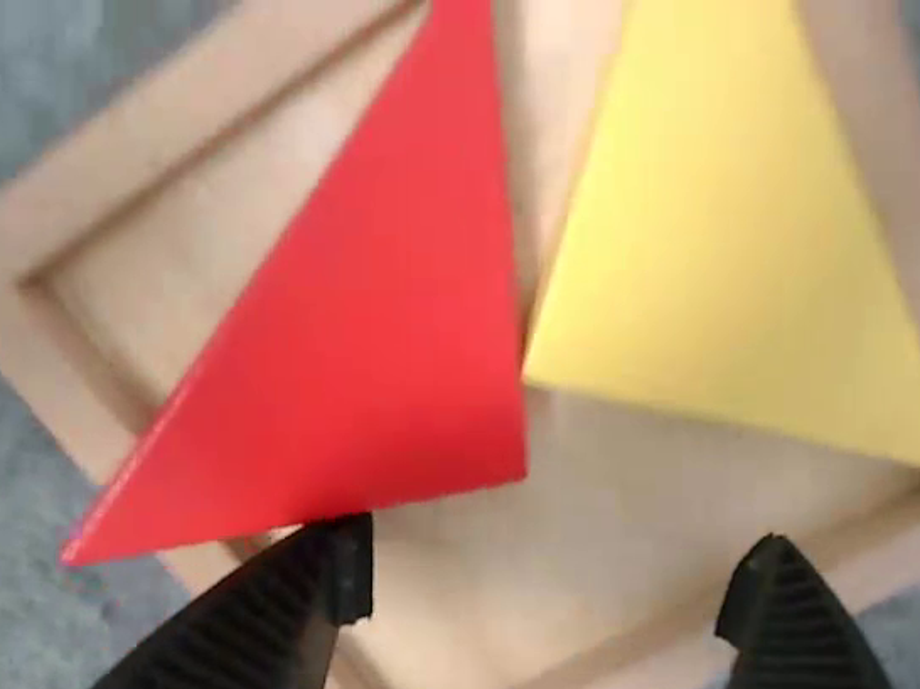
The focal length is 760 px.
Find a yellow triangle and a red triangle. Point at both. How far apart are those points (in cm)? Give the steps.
Yellow triangle: pixel (727, 251), depth ≈ 10.9 cm
Red triangle: pixel (354, 369), depth ≈ 11.4 cm
Gap in the image plane ≈ 5.6 cm
Depth gap = 11.4 - 10.9 = 0.5 cm
Total distance = √(gap in the image plane² + depth gap²) = √(5.6² + 0.5²) = 5.6 cm
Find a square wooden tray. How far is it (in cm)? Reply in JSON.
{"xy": [7, 312], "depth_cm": 11.8}
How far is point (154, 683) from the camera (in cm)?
8.6
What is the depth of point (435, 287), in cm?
11.0
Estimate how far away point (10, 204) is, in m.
0.11
